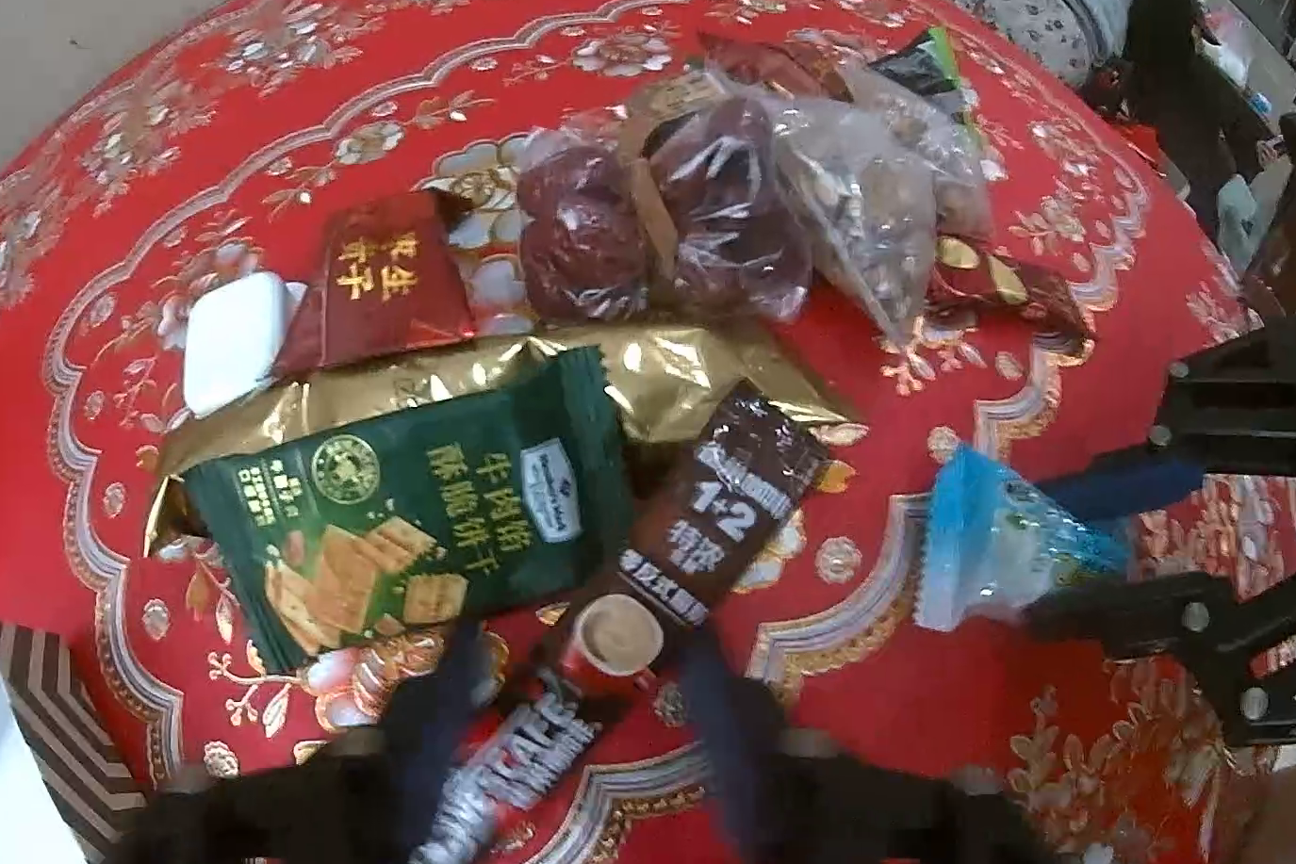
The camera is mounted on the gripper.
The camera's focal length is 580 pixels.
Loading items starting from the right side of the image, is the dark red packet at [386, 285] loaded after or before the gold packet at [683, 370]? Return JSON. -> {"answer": "after"}
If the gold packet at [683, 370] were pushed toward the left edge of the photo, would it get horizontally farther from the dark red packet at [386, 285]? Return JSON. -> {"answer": "no"}
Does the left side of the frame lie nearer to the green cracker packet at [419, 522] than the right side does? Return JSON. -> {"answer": "yes"}
